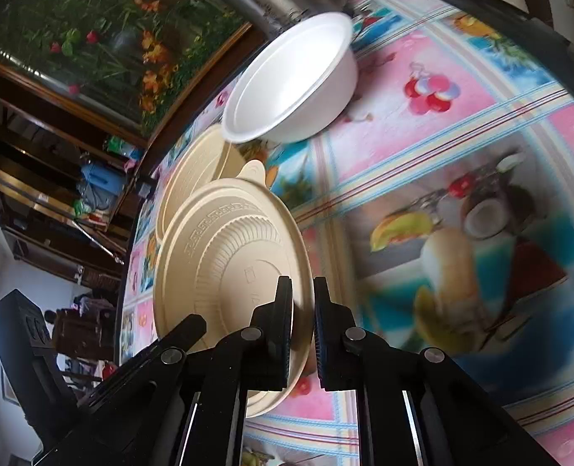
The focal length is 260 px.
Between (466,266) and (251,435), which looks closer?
(466,266)

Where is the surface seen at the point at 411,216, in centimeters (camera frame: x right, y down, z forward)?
(6.1, -0.8, 11.5)

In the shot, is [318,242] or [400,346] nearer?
[400,346]

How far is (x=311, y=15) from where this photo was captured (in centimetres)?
22.0

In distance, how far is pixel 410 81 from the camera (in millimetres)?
139

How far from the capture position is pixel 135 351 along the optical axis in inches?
14.65

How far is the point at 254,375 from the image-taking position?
0.070m

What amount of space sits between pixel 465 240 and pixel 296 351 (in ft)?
0.283

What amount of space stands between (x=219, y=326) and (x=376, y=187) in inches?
5.63

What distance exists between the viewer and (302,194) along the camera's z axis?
18.0cm

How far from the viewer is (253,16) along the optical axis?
23.7cm

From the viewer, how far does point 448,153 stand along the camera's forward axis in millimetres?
108

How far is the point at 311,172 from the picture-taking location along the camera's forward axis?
18.0cm

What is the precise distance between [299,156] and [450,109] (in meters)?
0.119

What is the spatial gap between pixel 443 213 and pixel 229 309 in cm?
15.1

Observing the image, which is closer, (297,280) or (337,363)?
(337,363)

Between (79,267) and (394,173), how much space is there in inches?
163.25

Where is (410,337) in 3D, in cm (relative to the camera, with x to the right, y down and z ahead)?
(5.3, 4.6, 9.6)

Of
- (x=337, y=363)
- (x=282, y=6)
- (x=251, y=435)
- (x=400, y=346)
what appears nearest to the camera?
(x=337, y=363)

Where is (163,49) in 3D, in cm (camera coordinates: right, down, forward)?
(-59.3, -84.7, 87.5)

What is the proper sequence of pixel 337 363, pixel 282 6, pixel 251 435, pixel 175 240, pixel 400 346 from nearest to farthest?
pixel 337 363 < pixel 400 346 < pixel 251 435 < pixel 175 240 < pixel 282 6

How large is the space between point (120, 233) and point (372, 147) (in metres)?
2.302

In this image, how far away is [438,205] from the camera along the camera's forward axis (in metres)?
0.105
